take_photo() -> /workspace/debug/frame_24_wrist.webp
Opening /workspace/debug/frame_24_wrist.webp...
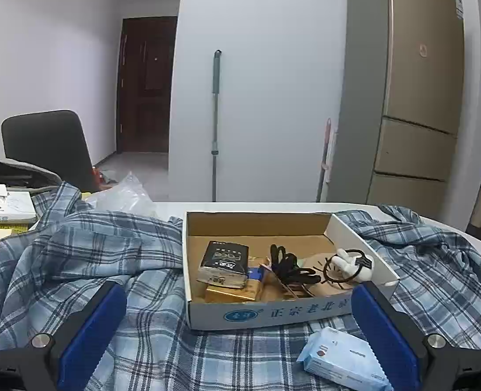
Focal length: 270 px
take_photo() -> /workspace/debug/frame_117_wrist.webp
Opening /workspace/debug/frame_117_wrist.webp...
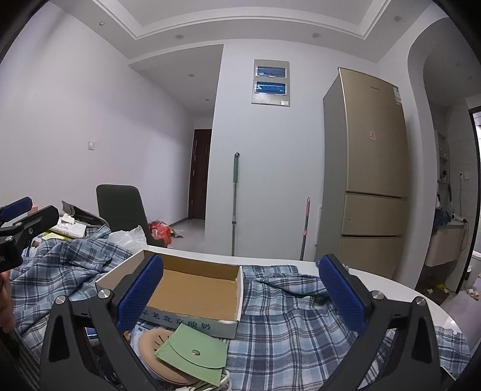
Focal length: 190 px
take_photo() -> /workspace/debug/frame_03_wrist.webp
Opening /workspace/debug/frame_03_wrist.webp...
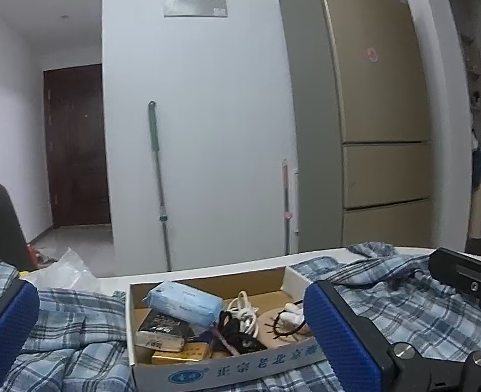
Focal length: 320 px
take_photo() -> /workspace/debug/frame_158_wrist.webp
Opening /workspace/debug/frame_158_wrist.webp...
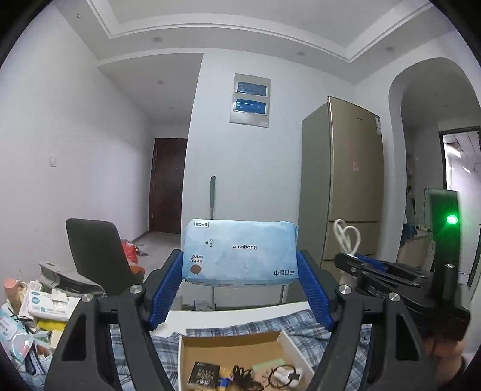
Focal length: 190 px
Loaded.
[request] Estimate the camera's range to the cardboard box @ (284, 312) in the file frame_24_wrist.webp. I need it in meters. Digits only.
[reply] 0.239
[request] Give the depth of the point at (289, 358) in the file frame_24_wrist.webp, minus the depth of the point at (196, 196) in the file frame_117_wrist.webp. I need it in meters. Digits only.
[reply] -4.082
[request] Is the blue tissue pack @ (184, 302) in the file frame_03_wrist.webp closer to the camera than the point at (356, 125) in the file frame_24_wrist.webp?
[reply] Yep
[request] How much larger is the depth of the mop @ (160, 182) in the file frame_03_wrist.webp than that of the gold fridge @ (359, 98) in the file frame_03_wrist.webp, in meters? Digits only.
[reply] 0.318
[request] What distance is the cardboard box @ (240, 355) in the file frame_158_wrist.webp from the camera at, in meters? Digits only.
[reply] 0.308
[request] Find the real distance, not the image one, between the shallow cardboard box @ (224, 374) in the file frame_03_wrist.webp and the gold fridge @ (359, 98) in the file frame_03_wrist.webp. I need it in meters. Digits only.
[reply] 1.153
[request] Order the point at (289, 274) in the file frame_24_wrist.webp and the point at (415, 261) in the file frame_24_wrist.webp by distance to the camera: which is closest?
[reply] point at (289, 274) in the file frame_24_wrist.webp
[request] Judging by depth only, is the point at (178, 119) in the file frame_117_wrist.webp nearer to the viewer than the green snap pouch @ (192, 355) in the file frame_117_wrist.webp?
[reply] Nope
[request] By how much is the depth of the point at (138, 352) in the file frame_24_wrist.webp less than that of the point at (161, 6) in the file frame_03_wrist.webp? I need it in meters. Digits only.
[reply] 1.187
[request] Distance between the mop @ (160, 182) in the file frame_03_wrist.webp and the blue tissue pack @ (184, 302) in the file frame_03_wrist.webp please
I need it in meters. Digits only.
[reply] 1.211
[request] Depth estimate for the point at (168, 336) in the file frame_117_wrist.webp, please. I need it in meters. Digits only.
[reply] 0.164
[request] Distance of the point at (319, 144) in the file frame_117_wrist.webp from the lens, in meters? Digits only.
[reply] 1.375
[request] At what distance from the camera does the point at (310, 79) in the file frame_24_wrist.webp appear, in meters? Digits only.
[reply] 1.388
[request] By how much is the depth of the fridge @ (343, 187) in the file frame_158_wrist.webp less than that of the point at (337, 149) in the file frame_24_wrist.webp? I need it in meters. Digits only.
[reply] 0.470
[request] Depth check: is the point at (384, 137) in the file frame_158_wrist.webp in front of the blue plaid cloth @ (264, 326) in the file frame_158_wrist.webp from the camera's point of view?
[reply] Nope
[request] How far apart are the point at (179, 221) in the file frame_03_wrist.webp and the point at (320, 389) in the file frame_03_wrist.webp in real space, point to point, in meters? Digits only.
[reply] 1.327
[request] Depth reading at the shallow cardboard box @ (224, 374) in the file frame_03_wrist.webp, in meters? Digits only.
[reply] 0.265
